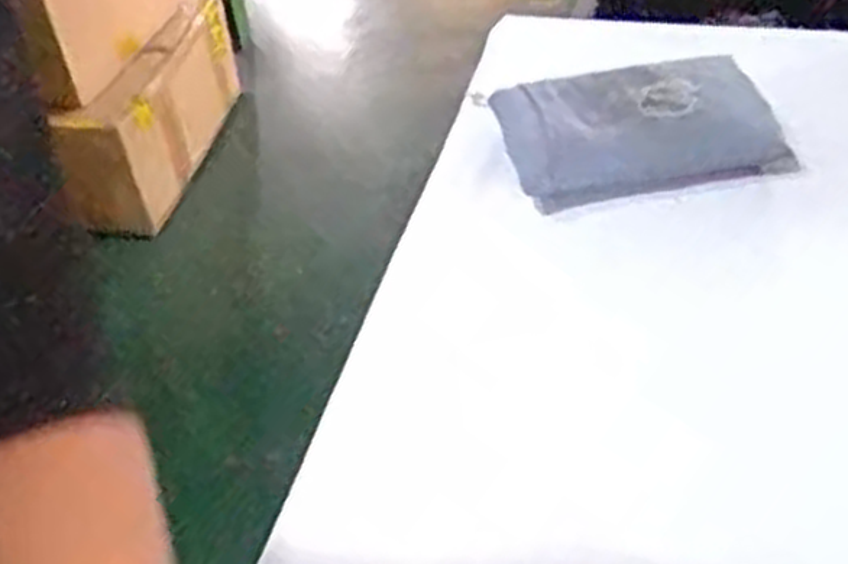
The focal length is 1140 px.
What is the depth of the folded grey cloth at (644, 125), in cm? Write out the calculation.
Edges: (507, 154), (772, 109)
Real size ≈ 17.0 cm
Size in pixels = √((772 − 507)² + (154 − 109)²) = 269 px
Depth = focal length × real size ÷ size in pixels = 1140 × 17.0 ÷ 269 = 72.0 cm
